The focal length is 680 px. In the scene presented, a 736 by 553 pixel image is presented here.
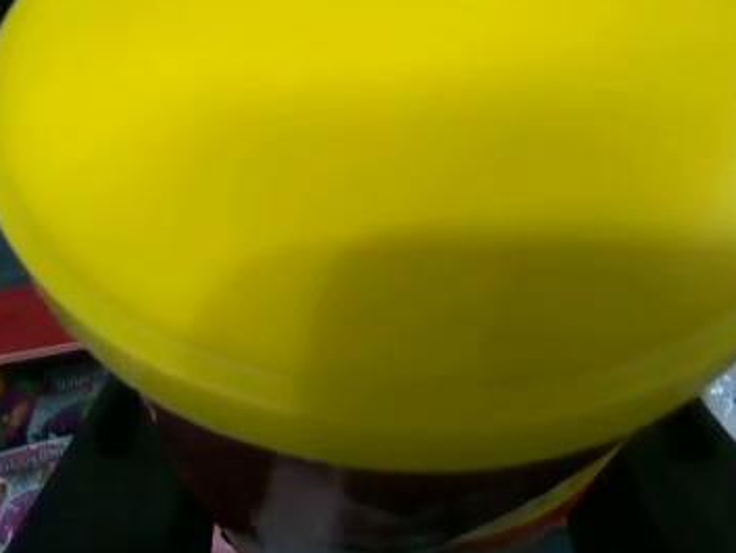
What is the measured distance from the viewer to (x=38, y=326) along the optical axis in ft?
1.064

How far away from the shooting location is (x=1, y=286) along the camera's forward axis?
12.69 inches

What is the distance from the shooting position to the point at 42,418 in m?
0.739

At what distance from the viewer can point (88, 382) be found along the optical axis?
76.4 centimetres
